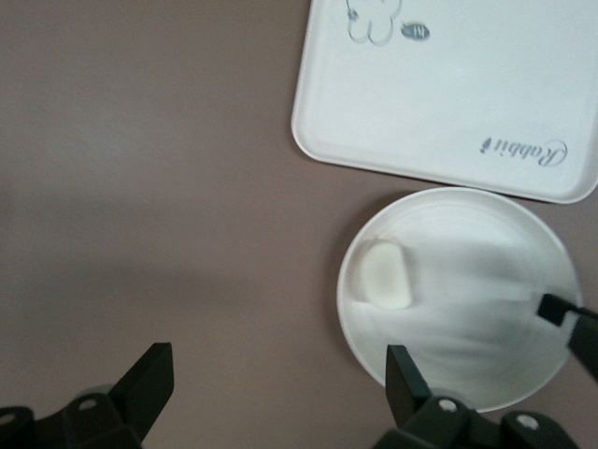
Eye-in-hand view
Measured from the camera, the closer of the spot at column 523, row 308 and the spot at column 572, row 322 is the spot at column 572, row 322.
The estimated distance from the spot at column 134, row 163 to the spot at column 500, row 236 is 14.8 in.
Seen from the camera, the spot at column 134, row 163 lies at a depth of 14.2 in.
